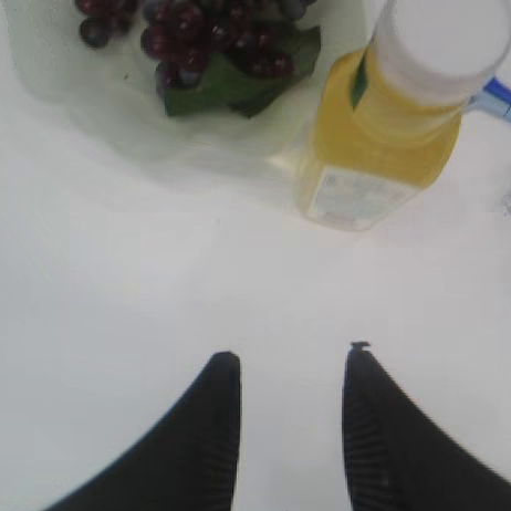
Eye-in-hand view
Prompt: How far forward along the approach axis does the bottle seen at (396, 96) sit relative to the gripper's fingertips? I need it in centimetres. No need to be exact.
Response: 8

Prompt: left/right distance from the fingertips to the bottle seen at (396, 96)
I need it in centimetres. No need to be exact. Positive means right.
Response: 3

